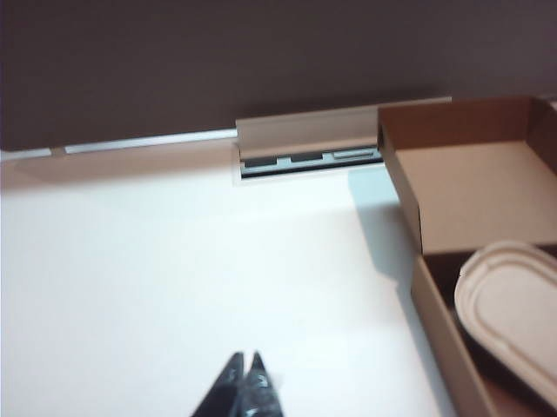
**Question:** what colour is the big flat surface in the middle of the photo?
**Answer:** it's white.

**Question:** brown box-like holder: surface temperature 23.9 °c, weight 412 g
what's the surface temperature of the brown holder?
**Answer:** 23.9 °c

**Question:** Between the spot near (x=304, y=138) and the spot at (x=385, y=187), which is nearer the lens?
**Answer:** The spot at (x=385, y=187)

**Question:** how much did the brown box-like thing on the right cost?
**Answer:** i can't tell its price from a photo.

**Question:** Which one's further back, the spot at (x=487, y=67) or the spot at (x=243, y=244)?
**Answer:** The spot at (x=487, y=67)

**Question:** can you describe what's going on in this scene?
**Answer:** a bright, pale surface fills most of the view, with a dark band running across the top. on the right there's an open brown box-like holder with a beige rounded object in its lower part, and a slotted panel sits near the top centre. the dark tip of what looks like a gripper pokes in at the bottom.

**Question:** How far away does the spot at (x=173, y=118) sit from the point where this was shot? [inches]
**Answer:** 27 inches

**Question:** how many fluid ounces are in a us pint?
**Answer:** there are 16 us fluid ounces in a us pint.

**Question:** Which one is closer up, the spot at (x=504, y=250) or the spot at (x=461, y=79)?
**Answer:** The spot at (x=504, y=250)

